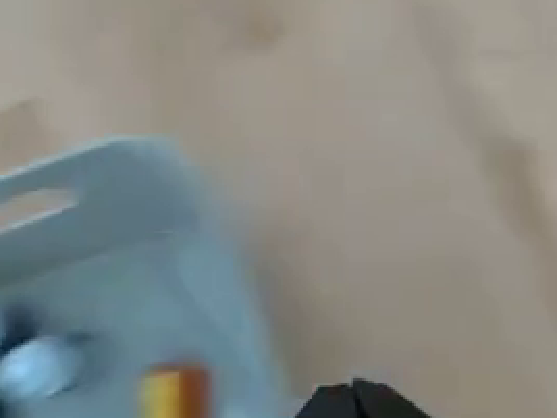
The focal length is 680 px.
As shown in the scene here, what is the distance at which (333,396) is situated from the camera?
0.096 m

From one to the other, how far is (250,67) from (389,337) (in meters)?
0.105

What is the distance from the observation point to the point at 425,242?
22.7 centimetres

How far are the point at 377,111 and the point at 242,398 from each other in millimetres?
108

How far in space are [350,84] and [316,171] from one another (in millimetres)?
32

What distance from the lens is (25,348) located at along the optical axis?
0.663 feet

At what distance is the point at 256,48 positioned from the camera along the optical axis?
244 mm

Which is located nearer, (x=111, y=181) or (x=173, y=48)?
(x=111, y=181)

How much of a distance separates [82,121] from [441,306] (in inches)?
5.58

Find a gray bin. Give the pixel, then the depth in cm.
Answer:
[11, 379], 19.8 cm

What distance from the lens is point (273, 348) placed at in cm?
22.5

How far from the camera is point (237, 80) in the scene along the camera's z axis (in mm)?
243

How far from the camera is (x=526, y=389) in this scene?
21.3 cm

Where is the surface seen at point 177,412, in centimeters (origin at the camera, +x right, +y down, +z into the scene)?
(-3.2, 6.4, 20.8)

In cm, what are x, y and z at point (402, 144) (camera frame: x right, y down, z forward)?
(4.2, -2.2, 23.3)

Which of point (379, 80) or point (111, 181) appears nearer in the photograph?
point (111, 181)

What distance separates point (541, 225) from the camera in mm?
223

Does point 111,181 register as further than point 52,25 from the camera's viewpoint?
No
